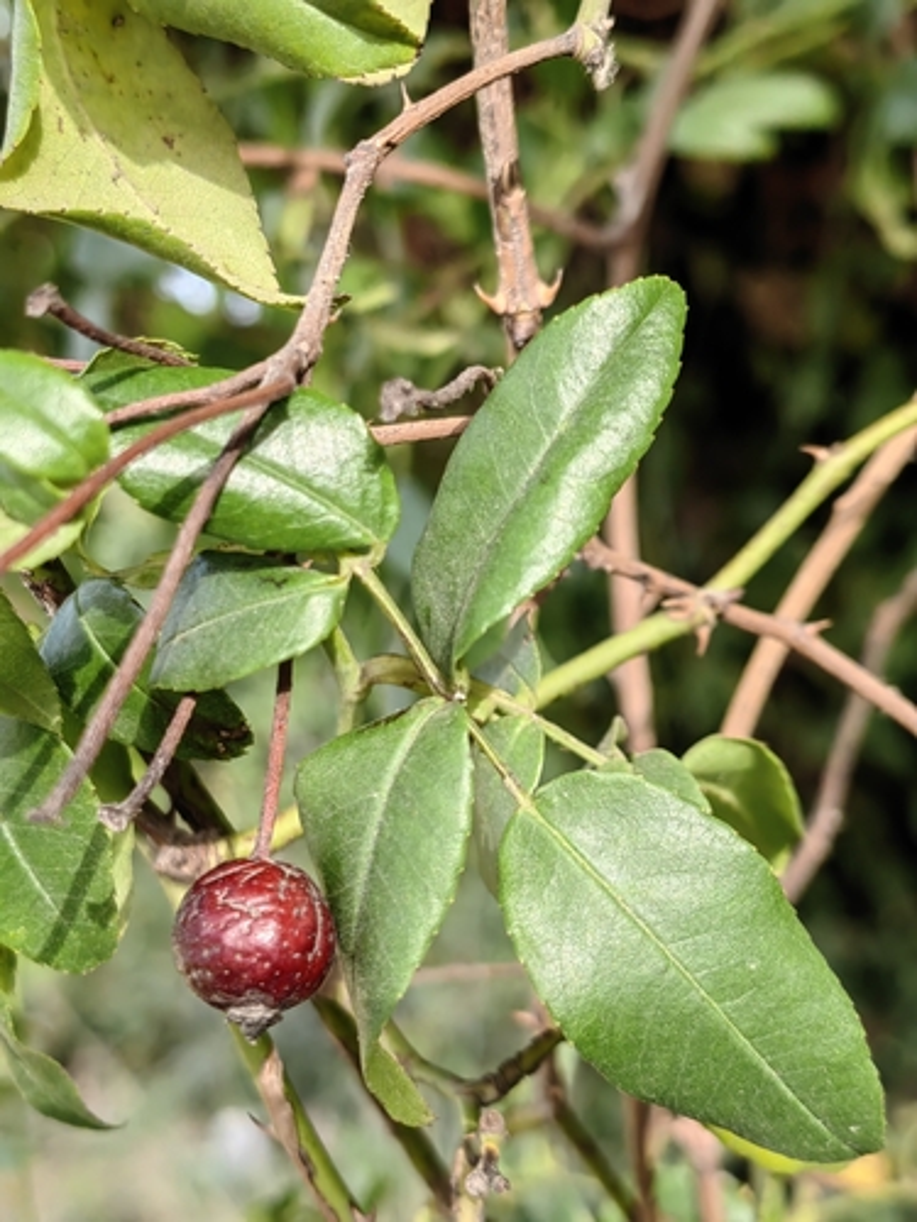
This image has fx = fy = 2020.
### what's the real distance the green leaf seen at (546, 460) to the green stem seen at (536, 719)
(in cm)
2.3 centimeters

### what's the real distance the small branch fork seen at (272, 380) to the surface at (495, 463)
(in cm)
1.8 centimeters

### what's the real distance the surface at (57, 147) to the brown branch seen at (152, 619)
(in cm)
4.8 centimeters

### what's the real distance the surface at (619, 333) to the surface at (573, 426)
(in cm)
0.8 centimeters

